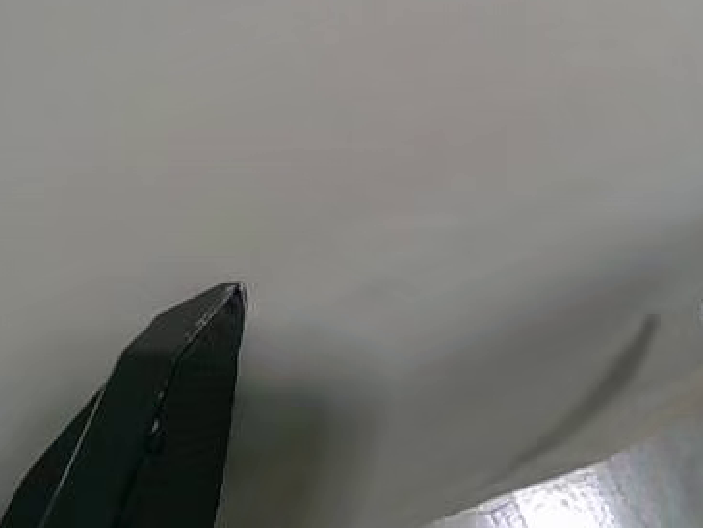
the depth at pixel <22, 507>?
Options: 40 millimeters | 76 millimeters

76 millimeters

How far off is pixel <199, 473> from pixel <245, 293>?
Options: 51 millimeters | 30 millimeters

30 millimeters

Find how much deeper pixel <245, 293> is than pixel <155, 336> in this image.

23 millimeters

Taking 60 millimeters as the threshold, is pixel <199, 473> beyond it from the camera?
Options: Yes | No

Yes

is pixel <214, 313> closer than 200 millimeters to the camera
Options: No | Yes

Yes

How far is pixel <158, 438> from me, looking through this camera?
Options: 81 millimeters | 290 millimeters | 547 millimeters | 154 millimeters

81 millimeters

What depth would a depth sensor at the camera report for pixel <220, 349>?
Options: 22 millimeters | 99 millimeters | 60 millimeters | 37 millimeters

99 millimeters

